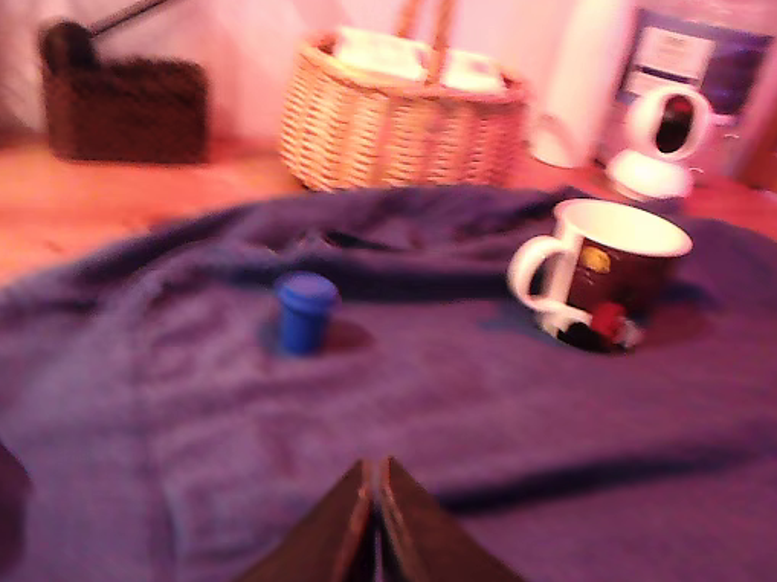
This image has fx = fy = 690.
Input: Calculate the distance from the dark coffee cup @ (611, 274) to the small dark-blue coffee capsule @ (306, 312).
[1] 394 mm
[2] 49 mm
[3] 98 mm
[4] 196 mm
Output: 4
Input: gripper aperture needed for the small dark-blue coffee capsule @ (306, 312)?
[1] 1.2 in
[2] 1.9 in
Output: 1
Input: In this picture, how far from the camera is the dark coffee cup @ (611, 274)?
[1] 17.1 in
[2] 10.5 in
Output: 1
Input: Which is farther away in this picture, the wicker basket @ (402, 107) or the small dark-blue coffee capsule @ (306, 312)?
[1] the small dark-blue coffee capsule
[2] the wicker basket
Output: 2
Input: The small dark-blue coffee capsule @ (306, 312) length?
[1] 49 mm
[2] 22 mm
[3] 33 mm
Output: 1
